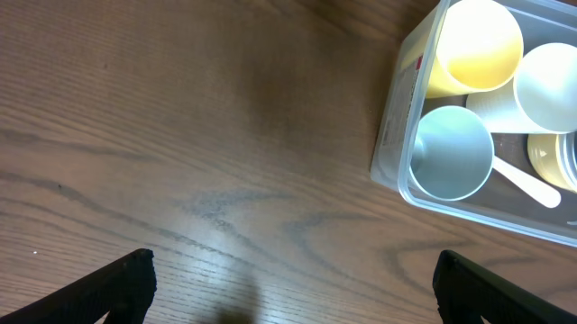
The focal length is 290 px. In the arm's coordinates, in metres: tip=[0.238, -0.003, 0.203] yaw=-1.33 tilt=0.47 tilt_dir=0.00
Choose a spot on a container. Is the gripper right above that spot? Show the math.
Container: pixel (499, 207)
Where the gripper would land: (265, 194)
Gap right in the picture ≈ 0.267 m
Gap up in the picture ≈ -0.016 m
Picture right, in the arm's axes = (cos(yaw), sin(yaw)) = (cos(-1.33), sin(-1.33)) = (0.238, -0.971)
Picture up, in the arm's axes = (-sin(yaw), cos(yaw)) = (0.971, 0.238)
Move = gap right * picture right + gap up * picture up = 0.267 * (0.238, -0.971) + (-0.016) * (0.971, 0.238) = (0.048, -0.263) m
Goal = tip + move = (0.238, -0.003) + (0.048, -0.263) = (0.286, -0.266) m
Length of the move = sqrt(0.048^2 + (-0.263)^2) = 0.267 m
Lined up (within 0.02 m)? 0.267 >= 0.02, so no
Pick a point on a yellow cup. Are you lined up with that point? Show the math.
Yellow cup: pixel (480, 46)
Where the gripper would land: (265, 194)
Gap right in the picture ≈ 0.185 m
Gap up in the picture ≈ 0.139 m
Picture right, in the arm's axes = (cos(yaw), sin(yaw)) = (cos(-1.33), sin(-1.33)) = (0.238, -0.971)
Picture up, in the arm's axes = (-sin(yaw), cos(yaw)) = (0.971, 0.238)
Move = gap right * picture right + gap up * picture up = 0.185 * (0.238, -0.971) + 0.139 * (0.971, 0.238) = (0.179, -0.147) m
Goal = tip + move = (0.238, -0.003) + (0.179, -0.147) = (0.417, -0.150) m
Length of the move = sqrt(0.179^2 + (-0.147)^2) = 0.232 m
Lined up (within 0.02 m)? 0.232 >= 0.02, so no
